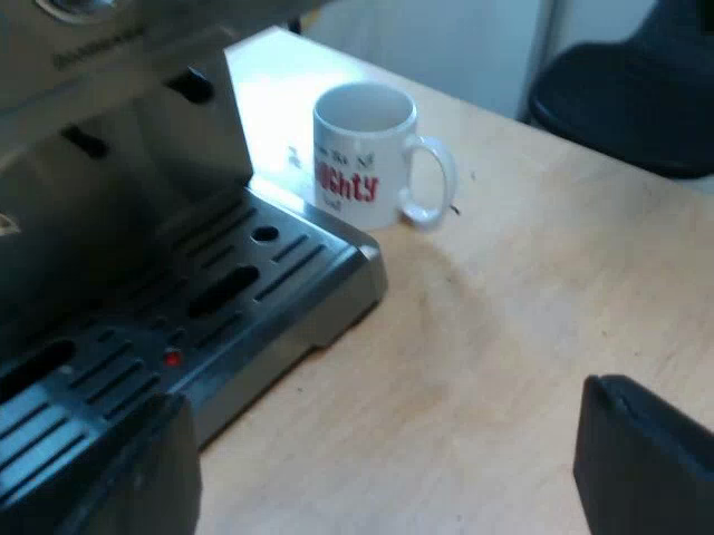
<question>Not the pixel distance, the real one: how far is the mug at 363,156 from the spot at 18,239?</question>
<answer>236 millimetres</answer>
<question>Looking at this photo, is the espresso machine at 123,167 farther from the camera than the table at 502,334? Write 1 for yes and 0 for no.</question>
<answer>0</answer>
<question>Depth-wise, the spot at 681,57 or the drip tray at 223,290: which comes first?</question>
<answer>The drip tray at 223,290</answer>
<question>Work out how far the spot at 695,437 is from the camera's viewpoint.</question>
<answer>92 millimetres</answer>
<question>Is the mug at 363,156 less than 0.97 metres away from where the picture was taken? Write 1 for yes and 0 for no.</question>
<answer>1</answer>
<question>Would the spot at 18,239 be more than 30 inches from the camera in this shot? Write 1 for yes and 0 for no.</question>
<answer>0</answer>
